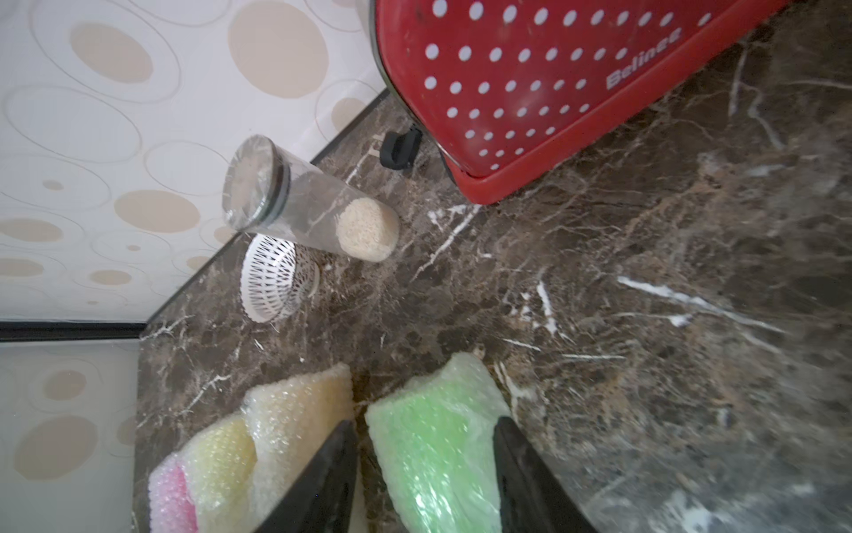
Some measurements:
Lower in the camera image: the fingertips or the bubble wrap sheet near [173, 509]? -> The bubble wrap sheet near [173, 509].
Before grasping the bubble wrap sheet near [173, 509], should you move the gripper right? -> No.
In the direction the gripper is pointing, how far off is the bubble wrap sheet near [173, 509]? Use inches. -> About 4.9 inches.
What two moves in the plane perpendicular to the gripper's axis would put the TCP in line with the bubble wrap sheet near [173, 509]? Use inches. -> Left: 11.5 inches, down: 11.9 inches.
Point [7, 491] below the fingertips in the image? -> Yes.
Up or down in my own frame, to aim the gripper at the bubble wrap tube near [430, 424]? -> Down.
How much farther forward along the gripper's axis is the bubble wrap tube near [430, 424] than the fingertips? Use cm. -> About 6.9 centimetres.
